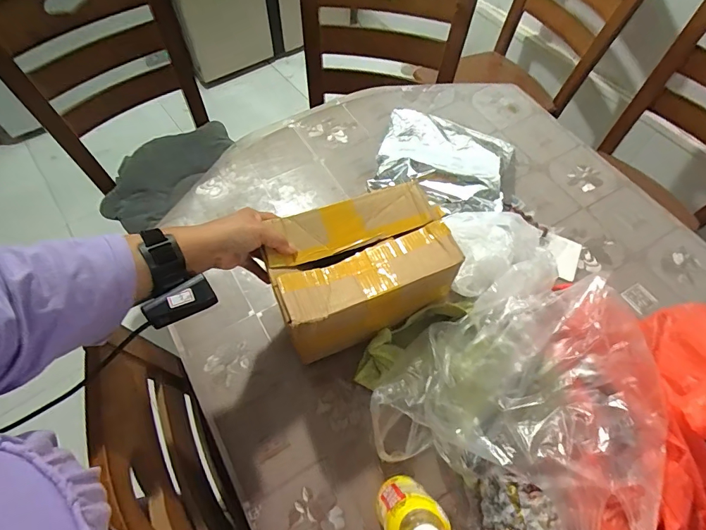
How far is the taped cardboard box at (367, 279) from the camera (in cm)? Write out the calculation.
Opposite edges: (275, 299), (449, 228)
Physical size: about 25.8 cm
Apparent size = sqrt((449 - 275)^2 + (299 - 228)^2) = 188 px
Focal length: about 410 px
Distance = focal length * physical size / apparent size = 410 * 25.8 / 188 = 56.3 cm
